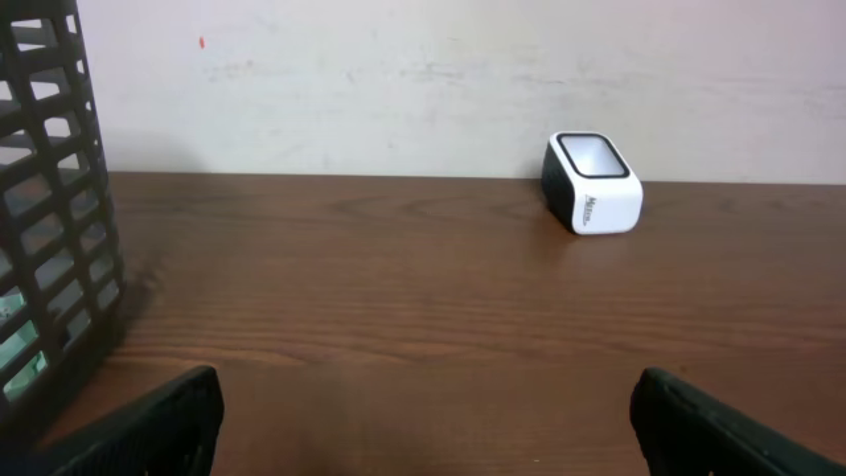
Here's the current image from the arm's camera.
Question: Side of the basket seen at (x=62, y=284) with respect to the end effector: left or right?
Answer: Left

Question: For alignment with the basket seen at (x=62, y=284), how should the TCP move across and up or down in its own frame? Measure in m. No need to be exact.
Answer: 0.21m left; 0.06m down

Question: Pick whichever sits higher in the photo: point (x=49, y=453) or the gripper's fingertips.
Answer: The gripper's fingertips

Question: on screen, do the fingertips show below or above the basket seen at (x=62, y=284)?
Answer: Below

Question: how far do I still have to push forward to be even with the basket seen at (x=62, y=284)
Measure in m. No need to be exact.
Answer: 0.14m

